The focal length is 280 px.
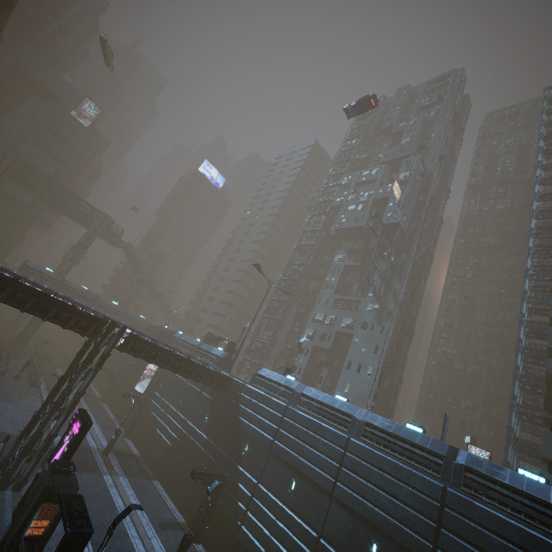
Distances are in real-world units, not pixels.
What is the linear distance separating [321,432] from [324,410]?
1835mm

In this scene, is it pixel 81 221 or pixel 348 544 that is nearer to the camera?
pixel 348 544

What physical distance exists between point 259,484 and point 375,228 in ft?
116

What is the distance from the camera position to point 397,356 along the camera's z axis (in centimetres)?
4038

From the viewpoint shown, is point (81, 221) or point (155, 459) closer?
point (155, 459)

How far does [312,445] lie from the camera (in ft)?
67.5

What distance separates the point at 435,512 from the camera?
1477cm

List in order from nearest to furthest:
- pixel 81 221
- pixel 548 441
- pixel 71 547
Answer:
pixel 71 547 → pixel 548 441 → pixel 81 221

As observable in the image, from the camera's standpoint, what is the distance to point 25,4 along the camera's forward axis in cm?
6675

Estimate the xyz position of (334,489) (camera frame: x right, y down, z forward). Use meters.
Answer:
(3.89, 14.27, 18.45)

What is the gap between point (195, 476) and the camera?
21.1 metres

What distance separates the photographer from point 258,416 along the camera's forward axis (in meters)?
25.0

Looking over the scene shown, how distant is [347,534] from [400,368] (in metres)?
27.8

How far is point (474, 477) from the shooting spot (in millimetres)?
14945

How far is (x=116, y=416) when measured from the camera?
39688 millimetres

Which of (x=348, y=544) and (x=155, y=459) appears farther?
(x=155, y=459)

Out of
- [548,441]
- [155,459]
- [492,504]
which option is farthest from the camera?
[155,459]

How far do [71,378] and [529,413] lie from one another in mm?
39707

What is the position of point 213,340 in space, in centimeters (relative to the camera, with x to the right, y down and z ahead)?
(-930, 955, 4103)

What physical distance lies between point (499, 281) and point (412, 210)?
86.3 ft

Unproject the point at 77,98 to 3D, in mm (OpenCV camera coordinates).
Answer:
(-50017, -44592, 69438)

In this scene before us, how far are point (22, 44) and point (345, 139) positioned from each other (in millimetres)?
85013

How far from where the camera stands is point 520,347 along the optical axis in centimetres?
2883
